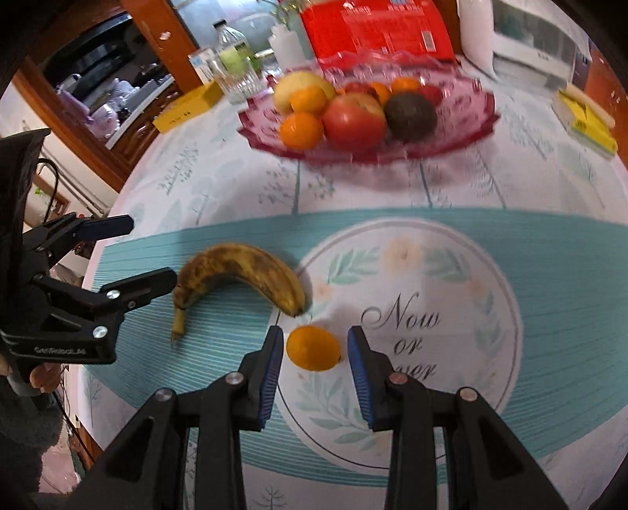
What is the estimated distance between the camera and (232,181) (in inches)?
10.89

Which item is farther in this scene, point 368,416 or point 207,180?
point 207,180

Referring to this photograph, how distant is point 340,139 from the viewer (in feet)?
0.657

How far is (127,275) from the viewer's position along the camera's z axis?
27.4 cm

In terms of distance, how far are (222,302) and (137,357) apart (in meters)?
0.146

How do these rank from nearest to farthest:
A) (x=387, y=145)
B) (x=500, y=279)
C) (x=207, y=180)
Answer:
(x=500, y=279), (x=387, y=145), (x=207, y=180)

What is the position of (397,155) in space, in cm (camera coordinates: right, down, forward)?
(5.2, -7.3, 13.5)

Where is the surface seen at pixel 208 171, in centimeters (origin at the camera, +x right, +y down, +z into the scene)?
(-15.6, -14.5, 30.5)

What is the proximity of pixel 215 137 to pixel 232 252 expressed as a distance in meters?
0.290

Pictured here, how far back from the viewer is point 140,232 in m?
0.302

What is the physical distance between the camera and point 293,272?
20.3 cm

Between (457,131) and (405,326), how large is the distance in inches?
7.53

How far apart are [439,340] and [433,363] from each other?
0.057 ft

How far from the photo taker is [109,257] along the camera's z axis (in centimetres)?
31.4

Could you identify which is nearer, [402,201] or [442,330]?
[442,330]

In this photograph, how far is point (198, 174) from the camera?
12.19 inches

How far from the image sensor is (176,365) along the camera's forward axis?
19.7cm
